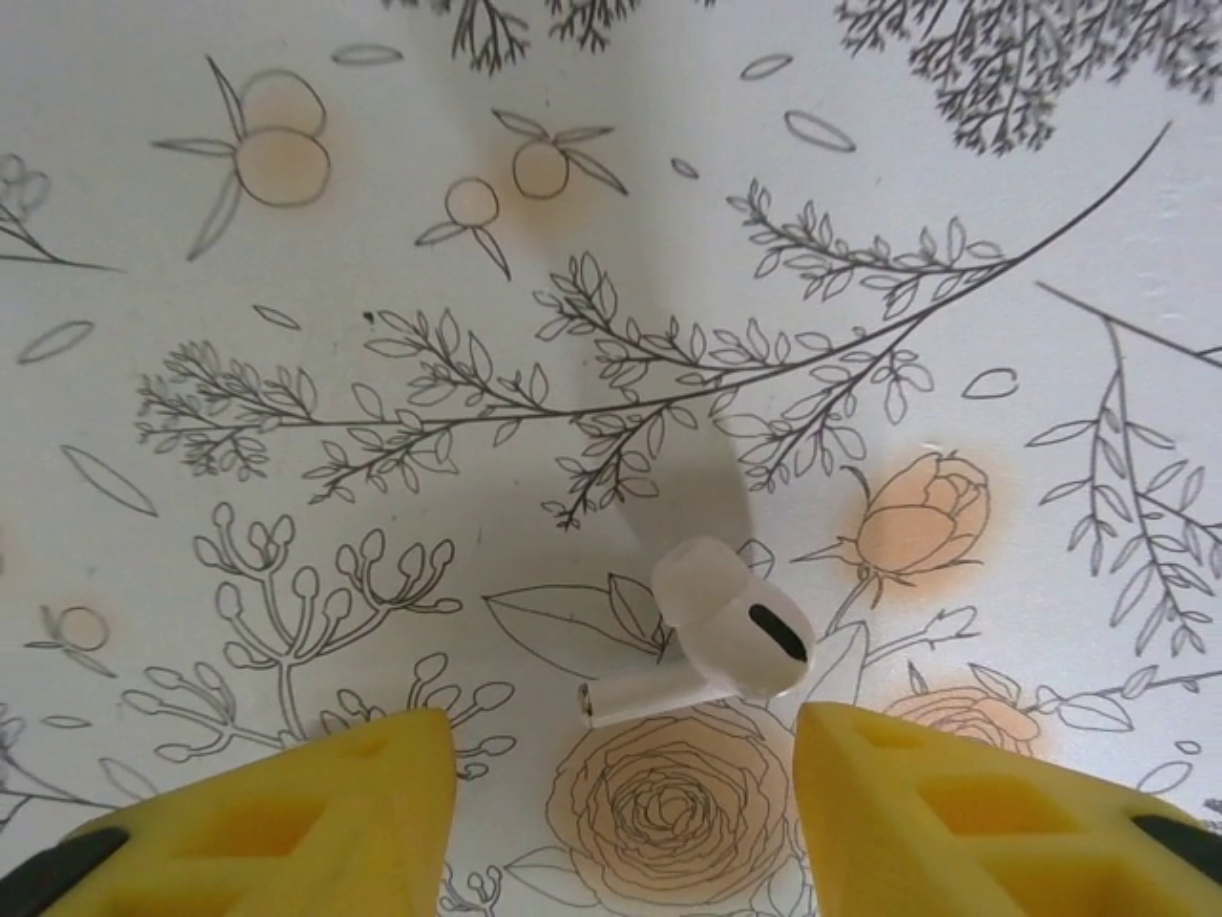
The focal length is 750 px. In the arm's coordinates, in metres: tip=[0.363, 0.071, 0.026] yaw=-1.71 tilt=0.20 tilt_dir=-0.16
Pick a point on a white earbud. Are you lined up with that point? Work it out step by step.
White earbud: at (745, 635)
Where the gripper would land: (623, 682)
Offset right in the picture ≈ 0.015 m
Offset up in the picture ≈ 0.012 m
Picture right, in the arm's axes = (cos(yaw), sin(yaw)) = (cos(-1.71), sin(-1.71)) = (-0.139, -0.990)
Picture up, in the arm's axes = (-sin(yaw), cos(yaw)) = (0.990, -0.139)
Move = offset right · picture right + offset up · picture up = 0.015 · (-0.139, -0.990) + 0.012 · (0.990, -0.139) = (0.010, -0.017) m
Goal = tip + move = (0.363, 0.071) + (0.010, -0.017) = (0.373, 0.054) m
Length of the move = √(0.010² + (-0.017)²) = 0.01972 m
Lined up (within 0.02 m)? 0.01972 < 0.02, so yes
